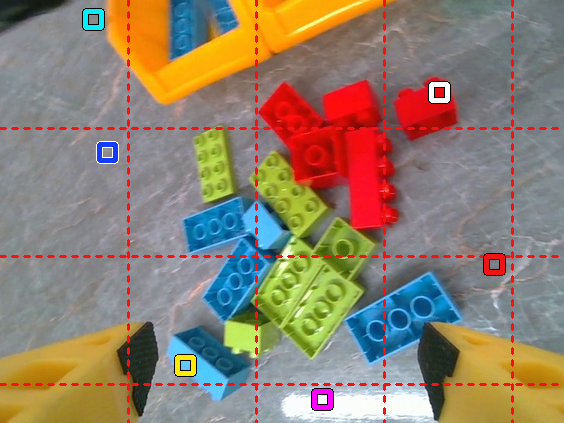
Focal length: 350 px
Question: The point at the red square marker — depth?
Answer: 20.6 cm

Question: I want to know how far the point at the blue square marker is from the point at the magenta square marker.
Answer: 34.0 cm

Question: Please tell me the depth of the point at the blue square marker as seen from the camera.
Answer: 39.3 cm

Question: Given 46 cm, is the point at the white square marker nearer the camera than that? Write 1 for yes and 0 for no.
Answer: 1

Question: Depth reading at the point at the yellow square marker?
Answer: 27.4 cm

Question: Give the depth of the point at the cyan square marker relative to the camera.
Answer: 42.8 cm

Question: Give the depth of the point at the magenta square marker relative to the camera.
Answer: 25.1 cm

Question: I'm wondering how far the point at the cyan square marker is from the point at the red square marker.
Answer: 50.7 cm

